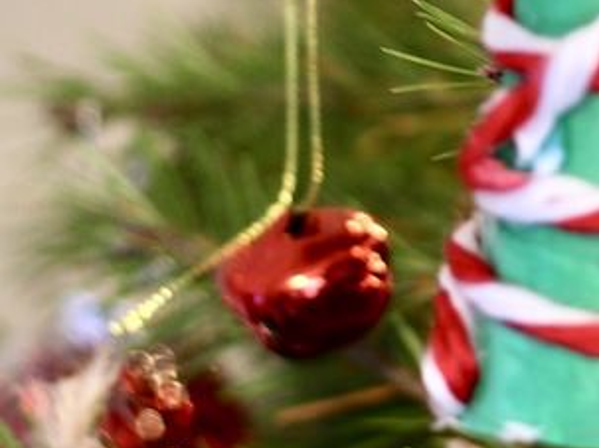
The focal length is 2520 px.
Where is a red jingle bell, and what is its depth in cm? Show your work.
Position in the image: (311, 281)
Edge pixels: (234, 310), (386, 249)
Size in pixels = sqrt((386 - 234)^2 + (310 - 249)^2) = 164 px
Actual size: about 1.8 cm
Distance = focal length * actual size / size in pixels = 2520 * 1.8 / 164 = 27.7 cm
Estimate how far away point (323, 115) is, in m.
0.409
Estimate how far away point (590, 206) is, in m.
0.240
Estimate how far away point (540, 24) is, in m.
0.246
